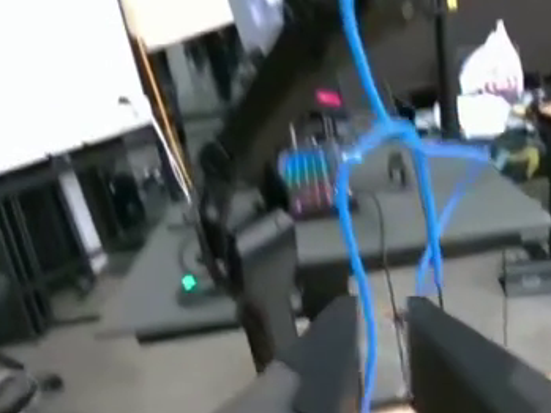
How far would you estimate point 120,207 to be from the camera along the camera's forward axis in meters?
3.437

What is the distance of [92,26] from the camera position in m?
2.746

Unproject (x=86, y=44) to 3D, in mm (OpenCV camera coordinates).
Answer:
(-941, -812, 2725)

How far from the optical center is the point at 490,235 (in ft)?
2.566

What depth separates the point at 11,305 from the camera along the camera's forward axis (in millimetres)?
2661

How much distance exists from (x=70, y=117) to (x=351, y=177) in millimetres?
2025

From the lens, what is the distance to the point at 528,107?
2.210 meters

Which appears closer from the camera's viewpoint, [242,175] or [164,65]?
[242,175]

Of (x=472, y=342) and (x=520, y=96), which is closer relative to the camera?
(x=472, y=342)

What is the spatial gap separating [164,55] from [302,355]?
3.345m

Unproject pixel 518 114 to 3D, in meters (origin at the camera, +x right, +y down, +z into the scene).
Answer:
(1.269, -0.484, 2.545)

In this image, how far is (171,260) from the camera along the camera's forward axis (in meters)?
1.089

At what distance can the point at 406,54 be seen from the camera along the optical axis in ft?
9.881

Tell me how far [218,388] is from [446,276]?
124.9cm

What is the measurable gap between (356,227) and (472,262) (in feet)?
6.482

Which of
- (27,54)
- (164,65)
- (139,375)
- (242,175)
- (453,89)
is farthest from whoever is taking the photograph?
(164,65)

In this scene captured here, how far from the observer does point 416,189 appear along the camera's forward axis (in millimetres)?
979

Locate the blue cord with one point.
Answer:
(348, 218)
